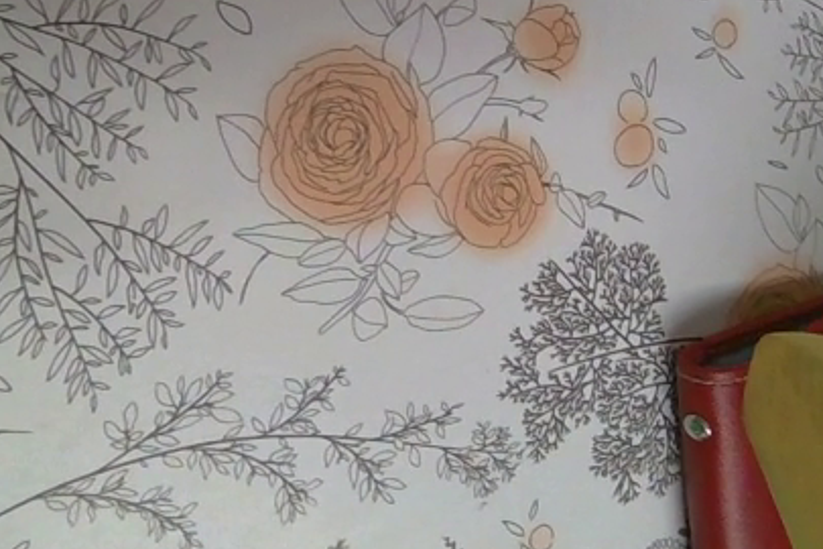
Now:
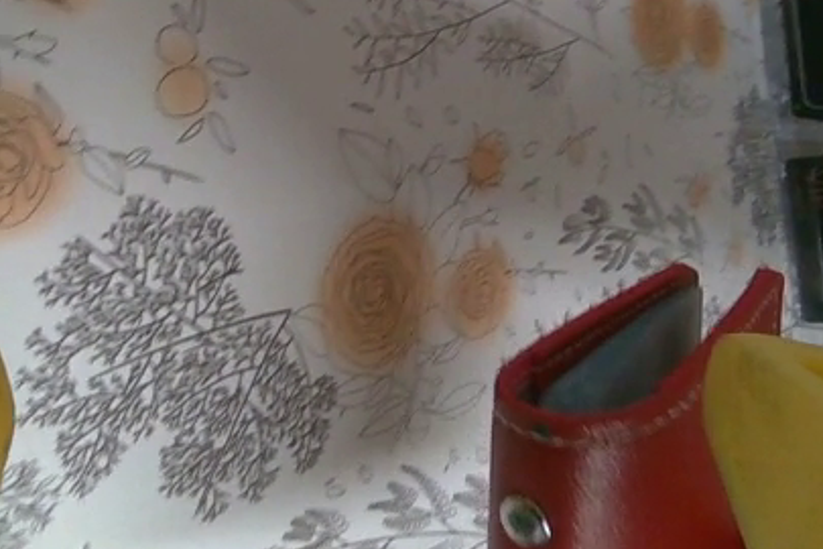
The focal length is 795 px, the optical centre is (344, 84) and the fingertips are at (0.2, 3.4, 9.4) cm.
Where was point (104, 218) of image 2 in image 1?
[569, 246]
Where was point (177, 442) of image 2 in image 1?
[606, 433]
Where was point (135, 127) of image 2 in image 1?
[597, 173]
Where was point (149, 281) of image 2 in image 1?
[596, 300]
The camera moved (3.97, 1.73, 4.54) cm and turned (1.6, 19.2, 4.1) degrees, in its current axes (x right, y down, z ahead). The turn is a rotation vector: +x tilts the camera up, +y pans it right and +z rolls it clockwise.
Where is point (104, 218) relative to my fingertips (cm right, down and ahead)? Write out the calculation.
In image 1: (569, 246)
Lens distortion: small
Corrected for the turn = (569, 246) rotated by (-1.6, -19.2, -4.1) degrees = (309, 256)
Parallax in x = 309 - 104 = 205 px
Pixels from centre = 309 - 344 = -35 px
Depth = (focal length * move right - pixels from centre * move ahead) / parallax = (795 * 3.97 - (-35) * 4.54) / 205 = (3156.15 - (-158.9)) / 205 = 3315.05 / 205 = 16.2 cm
Right of the camera = (x - centre x) * depth / focal length = (104 - 344) * 16.2 / 795 = -4.9 cm
Down from the camera = (y - centre y) * depth / focal length = (218 - 84) * 16.2 / 795 = 2.7 cm
From the fingertips = (right, down, depth) - fingertips = (-4.9, 2.7, 16.2) - (0.2, 3.4, 9.4) = (-5.1, -0.7, 6.8) cm
Would the fingertips close on that exact spot? no
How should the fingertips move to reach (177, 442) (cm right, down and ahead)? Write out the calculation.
In image 1: (606, 433)
Lens distortion: small
Corrected for the turn = (606, 433) rotated by (-1.6, -19.2, -4.1) degrees = (356, 430)
Parallax in x = 356 - 177 = 179 px
Pixels from centre = 356 - 344 = 12 px
Depth = (focal length * move right - pixels from centre * move ahead) / parallax = (795 * 3.97 - 12 * 4.54) / 179 = (3156.15 - 54.48) / 179 = 3101.67 / 179 = 17.3 cm
Right of the camera = (x - centre x) * depth / focal length = (177 - 344) * 17.3 / 795 = -3.6 cm
Down from the camera = (y - centre y) * depth / focal length = (442 - 84) * 17.3 / 795 = 7.8 cm
From the fingertips = (right, down, depth) - fingertips = (-3.6, 7.8, 17.3) - (0.2, 3.4, 9.4) = (-3.8, 4.4, 7.9) cm
Would the fingertips close on that exact spot? no
